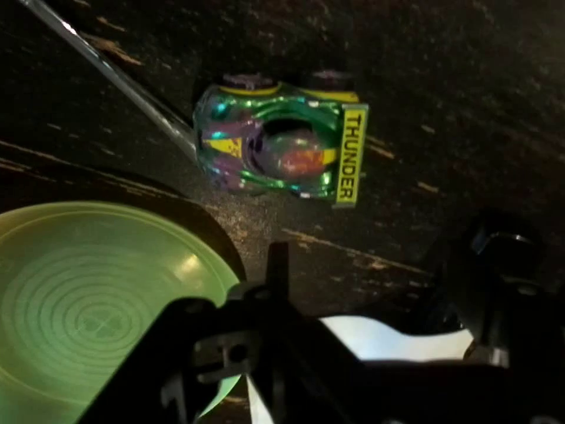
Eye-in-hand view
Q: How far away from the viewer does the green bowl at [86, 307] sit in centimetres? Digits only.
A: 27.1
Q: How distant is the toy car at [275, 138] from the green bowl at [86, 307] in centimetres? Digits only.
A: 16.8
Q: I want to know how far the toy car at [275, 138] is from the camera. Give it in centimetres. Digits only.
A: 19.6
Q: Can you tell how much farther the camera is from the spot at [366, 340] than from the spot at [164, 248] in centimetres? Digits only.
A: 5.0
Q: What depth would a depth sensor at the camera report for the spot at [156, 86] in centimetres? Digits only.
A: 21.9
